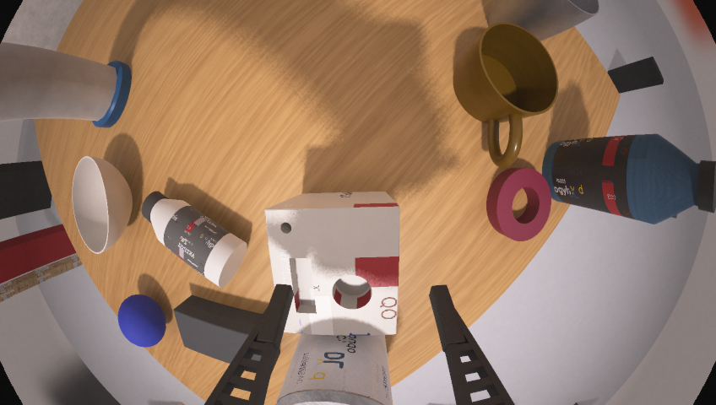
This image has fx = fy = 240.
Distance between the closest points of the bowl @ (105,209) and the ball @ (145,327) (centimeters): 6
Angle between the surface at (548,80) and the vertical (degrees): 1
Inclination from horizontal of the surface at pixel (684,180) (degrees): 61
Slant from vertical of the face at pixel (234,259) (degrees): 0
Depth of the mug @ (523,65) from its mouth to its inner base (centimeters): 5
